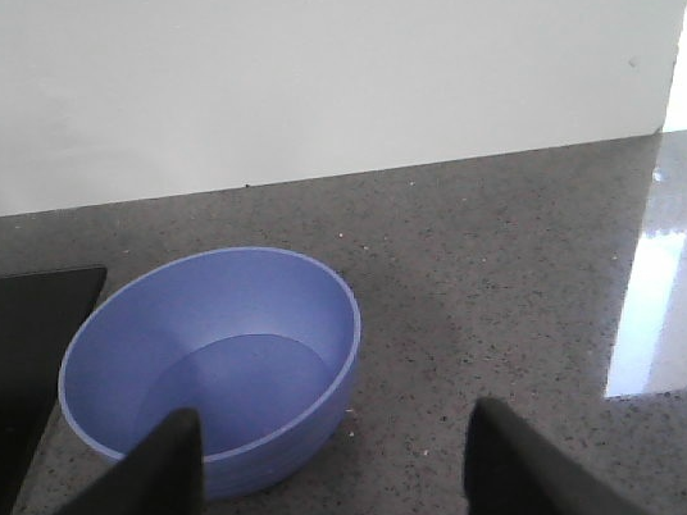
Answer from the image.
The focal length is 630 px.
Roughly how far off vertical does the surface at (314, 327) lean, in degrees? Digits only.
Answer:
15
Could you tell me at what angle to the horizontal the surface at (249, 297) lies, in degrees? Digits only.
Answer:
78
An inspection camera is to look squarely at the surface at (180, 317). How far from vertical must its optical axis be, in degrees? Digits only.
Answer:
73
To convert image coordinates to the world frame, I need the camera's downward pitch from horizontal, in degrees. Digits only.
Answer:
37
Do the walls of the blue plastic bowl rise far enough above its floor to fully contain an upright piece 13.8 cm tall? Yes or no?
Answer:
no
